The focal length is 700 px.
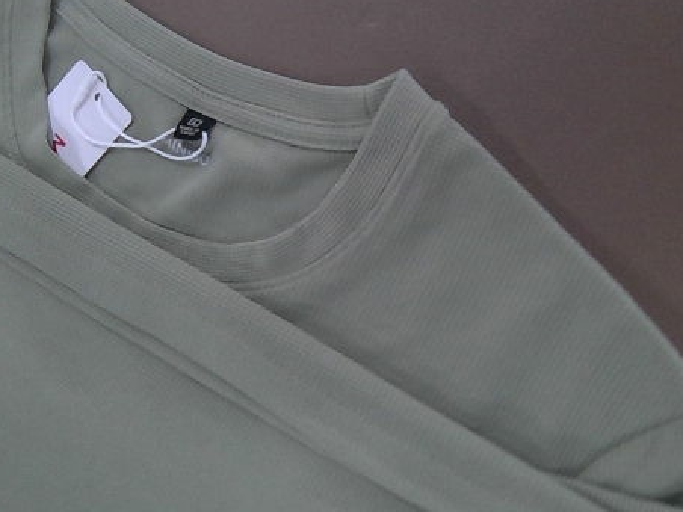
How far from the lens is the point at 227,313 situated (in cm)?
30.7

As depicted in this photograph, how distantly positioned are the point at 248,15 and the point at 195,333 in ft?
0.46

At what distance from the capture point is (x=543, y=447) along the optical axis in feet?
0.93

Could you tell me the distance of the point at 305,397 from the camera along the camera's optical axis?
0.30m

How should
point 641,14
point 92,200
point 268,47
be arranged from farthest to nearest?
1. point 92,200
2. point 268,47
3. point 641,14

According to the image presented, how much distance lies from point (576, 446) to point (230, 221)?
0.17 meters

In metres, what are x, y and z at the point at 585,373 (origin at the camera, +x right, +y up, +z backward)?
(0.096, -0.047, -0.279)

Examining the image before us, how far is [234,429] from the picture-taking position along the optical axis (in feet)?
1.02

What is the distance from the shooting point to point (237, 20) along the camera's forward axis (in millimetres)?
301

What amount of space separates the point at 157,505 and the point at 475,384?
0.16m

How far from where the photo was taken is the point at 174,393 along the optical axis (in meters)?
0.32

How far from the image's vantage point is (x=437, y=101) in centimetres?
28.5

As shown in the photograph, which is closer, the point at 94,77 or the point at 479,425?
the point at 479,425

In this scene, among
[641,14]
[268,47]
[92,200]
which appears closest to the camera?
[641,14]

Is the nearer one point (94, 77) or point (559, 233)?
point (559, 233)

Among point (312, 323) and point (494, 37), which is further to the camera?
point (312, 323)

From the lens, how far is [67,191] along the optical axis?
1.055ft

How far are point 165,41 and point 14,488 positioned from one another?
22.7cm

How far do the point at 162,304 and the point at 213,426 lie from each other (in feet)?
0.20

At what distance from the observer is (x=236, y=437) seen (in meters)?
0.31

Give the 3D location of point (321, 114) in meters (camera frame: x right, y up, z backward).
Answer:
(-0.009, 0.060, -0.295)

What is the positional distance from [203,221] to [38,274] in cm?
8.8

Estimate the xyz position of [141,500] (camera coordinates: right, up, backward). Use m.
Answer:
(-0.093, -0.114, -0.322)
